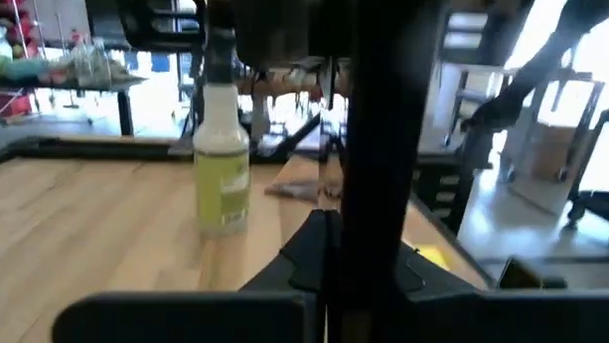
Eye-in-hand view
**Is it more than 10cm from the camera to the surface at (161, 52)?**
yes

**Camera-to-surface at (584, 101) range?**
From where the picture was taken, the surface at (584, 101) is about 287.8cm away.

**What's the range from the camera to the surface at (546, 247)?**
In this image, the depth of the surface at (546, 247) is roughly 204.4cm.

